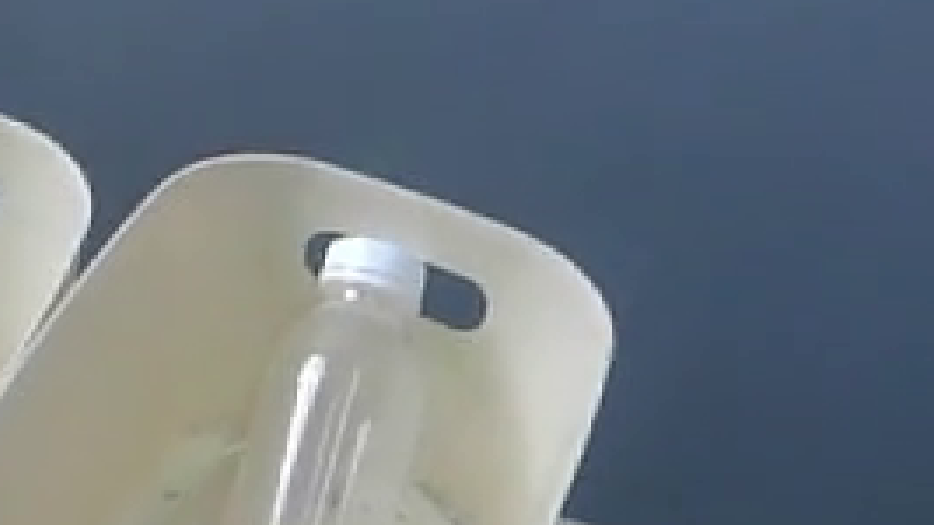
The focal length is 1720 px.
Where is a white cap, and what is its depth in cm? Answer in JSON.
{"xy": [362, 260], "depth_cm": 65.2}
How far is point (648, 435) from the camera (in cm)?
111.6
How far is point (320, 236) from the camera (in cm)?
67.5
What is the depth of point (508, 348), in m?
0.666
